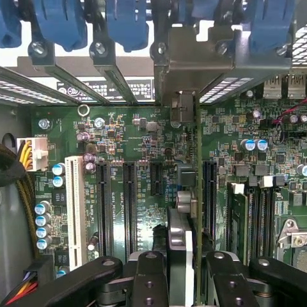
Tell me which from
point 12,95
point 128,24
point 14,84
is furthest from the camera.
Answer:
point 12,95

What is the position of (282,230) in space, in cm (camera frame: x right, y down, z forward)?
(10.5, 6.2, 19.7)

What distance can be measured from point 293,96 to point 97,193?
0.162m

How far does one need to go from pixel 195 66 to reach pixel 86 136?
0.407ft

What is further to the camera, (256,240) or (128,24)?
(256,240)

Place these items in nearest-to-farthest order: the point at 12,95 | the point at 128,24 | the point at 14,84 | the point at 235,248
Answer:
the point at 128,24 → the point at 14,84 → the point at 12,95 → the point at 235,248

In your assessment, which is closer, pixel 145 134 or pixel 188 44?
pixel 188 44

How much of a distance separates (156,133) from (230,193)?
0.239 ft

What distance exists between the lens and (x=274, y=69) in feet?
0.283

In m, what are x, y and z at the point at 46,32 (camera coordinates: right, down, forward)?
(-0.031, -0.035, 0.074)

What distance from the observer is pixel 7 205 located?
0.178 m

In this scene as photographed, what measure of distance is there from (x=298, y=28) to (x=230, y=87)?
0.117 ft

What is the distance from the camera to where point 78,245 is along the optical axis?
7.42 inches

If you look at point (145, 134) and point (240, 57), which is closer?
point (240, 57)

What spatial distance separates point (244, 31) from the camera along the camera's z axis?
79 millimetres

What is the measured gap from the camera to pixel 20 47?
8.4 cm

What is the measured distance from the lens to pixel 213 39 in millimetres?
83

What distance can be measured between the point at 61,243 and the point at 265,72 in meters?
0.187

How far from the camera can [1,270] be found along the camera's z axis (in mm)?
169

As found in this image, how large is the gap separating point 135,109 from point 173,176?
5.9cm

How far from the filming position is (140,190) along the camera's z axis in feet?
0.646

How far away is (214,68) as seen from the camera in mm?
87

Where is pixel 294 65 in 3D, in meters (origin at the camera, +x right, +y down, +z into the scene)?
(0.089, -0.055, 0.154)
